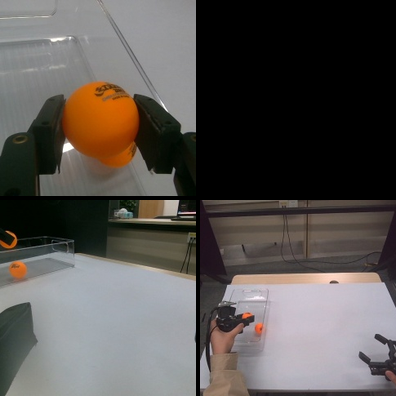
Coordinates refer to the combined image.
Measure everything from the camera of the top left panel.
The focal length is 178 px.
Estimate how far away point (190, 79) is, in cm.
26.8
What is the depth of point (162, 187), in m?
0.18
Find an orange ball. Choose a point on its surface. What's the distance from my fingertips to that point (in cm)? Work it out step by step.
Where the fingertips would meet: pixel (96, 109), depth ≈ 11.4 cm
Orange ball: pixel (100, 122), depth ≈ 7.2 cm
Ahead = object depth − fingertip depth = 7.2 − 11.4 = -4.2 cm
Right of the fingertips ≈ -0.2 cm
Down from the fingertips ≈ 0.3 cm
Straight-line distance = √(ahead² + right² + down²) = √((-4.2)² + (-0.2)² + 0.3²) = 4.2 cm
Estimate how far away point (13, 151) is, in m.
0.06
